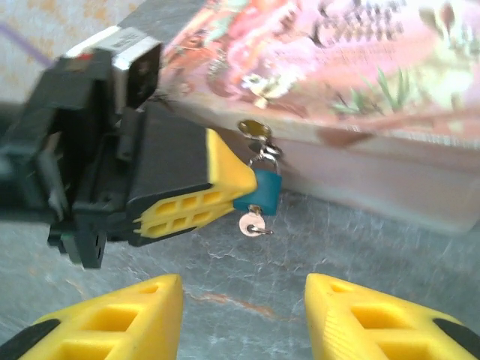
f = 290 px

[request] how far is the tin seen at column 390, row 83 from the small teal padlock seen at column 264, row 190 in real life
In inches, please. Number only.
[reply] 3.3
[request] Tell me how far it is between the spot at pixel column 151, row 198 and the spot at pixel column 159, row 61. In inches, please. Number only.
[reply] 4.4
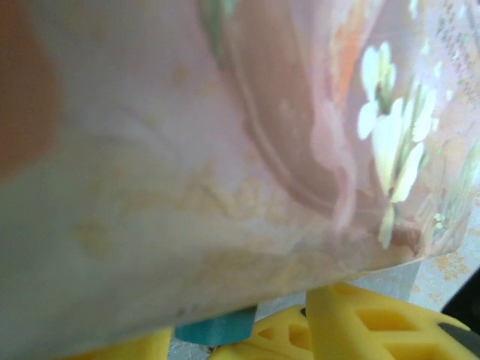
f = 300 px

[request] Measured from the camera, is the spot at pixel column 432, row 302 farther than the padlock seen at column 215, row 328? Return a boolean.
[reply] True
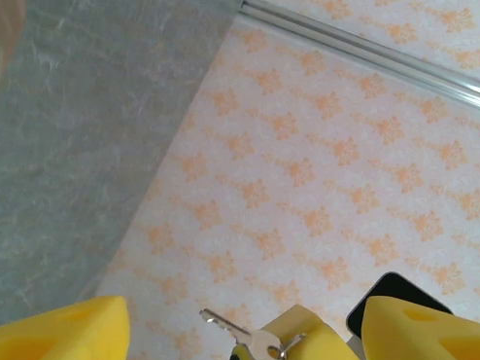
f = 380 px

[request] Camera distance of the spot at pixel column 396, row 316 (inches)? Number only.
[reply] 3.1
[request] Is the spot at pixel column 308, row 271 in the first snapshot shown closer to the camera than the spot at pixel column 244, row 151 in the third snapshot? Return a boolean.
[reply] True
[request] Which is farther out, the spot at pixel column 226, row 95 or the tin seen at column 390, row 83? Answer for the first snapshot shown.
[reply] spot at pixel column 226, row 95
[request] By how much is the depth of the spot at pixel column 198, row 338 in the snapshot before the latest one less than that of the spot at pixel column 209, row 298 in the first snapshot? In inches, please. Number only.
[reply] 5.4
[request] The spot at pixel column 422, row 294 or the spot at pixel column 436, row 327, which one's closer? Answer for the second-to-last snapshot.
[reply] spot at pixel column 436, row 327
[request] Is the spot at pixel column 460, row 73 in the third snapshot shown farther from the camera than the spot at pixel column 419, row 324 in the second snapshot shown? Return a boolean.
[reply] True
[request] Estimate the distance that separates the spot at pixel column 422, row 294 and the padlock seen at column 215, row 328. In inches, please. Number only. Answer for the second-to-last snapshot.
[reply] 26.0
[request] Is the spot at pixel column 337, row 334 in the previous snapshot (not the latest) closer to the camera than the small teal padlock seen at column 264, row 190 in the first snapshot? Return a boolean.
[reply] True
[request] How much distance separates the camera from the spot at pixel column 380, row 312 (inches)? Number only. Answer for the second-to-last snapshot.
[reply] 2.8
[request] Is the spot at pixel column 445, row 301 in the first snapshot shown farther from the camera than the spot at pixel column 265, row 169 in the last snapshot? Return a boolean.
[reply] False
